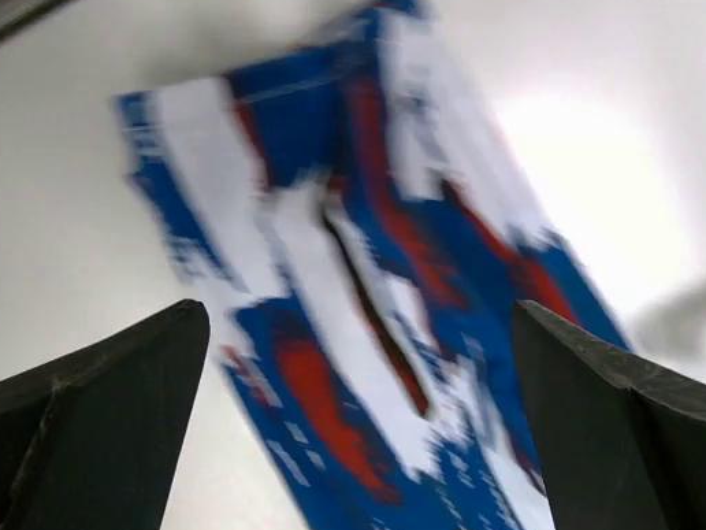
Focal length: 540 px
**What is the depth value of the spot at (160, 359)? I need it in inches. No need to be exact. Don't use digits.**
five inches

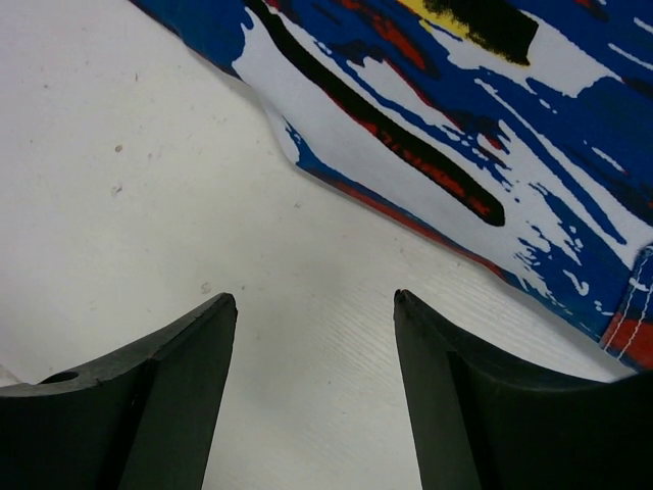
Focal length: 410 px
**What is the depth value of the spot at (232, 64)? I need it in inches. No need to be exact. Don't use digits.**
eight inches

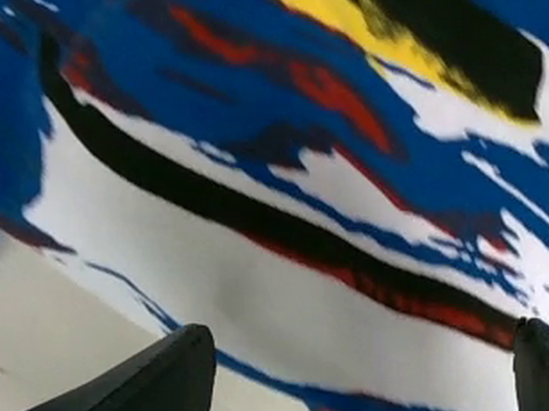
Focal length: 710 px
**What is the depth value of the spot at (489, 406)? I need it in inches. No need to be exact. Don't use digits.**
eight inches

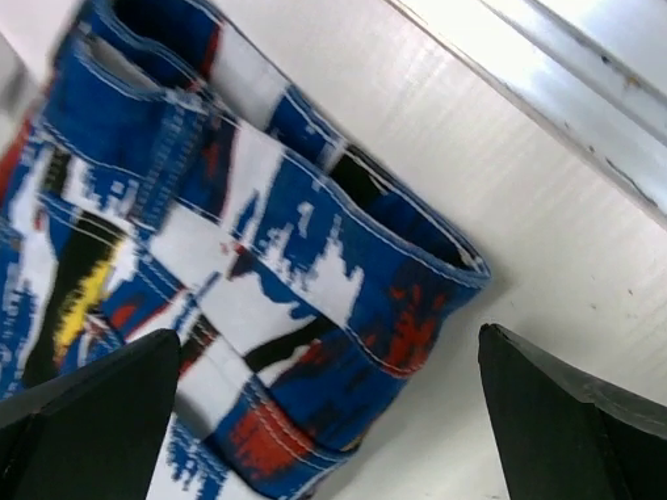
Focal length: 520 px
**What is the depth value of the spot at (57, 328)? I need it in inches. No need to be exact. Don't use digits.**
ten inches

